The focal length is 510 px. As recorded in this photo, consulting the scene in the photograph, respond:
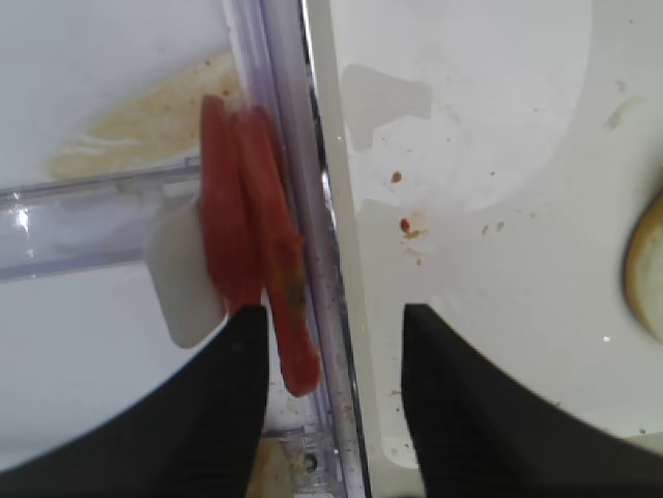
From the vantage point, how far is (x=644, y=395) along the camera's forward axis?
239 millimetres

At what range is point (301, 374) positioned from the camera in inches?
5.90

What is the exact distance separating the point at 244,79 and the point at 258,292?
7.1cm

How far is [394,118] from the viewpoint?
176 mm

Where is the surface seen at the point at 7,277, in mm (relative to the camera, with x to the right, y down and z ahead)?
(-123, 20, 193)

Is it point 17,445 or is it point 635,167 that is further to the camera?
point 17,445

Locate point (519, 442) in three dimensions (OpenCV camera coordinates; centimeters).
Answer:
(2.3, 2.7, 6.4)

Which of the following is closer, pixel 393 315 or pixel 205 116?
pixel 205 116

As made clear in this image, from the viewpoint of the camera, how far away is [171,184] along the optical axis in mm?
180

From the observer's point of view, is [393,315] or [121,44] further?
[393,315]

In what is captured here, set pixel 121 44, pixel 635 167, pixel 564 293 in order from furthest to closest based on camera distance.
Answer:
pixel 564 293 > pixel 635 167 > pixel 121 44

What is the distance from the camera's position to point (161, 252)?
0.431 ft

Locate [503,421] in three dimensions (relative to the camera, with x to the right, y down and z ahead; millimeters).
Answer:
(23, 27, 70)

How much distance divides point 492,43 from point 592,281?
107mm

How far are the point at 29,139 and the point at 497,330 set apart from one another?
0.19 metres

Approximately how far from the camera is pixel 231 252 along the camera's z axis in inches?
5.63

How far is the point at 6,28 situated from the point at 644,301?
246 mm

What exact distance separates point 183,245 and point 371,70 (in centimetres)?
8.4

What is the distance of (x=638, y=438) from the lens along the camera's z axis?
252mm

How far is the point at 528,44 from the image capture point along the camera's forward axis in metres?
0.17

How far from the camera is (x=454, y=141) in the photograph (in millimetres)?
181

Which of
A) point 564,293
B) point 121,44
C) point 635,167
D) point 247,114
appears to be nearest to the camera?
point 247,114
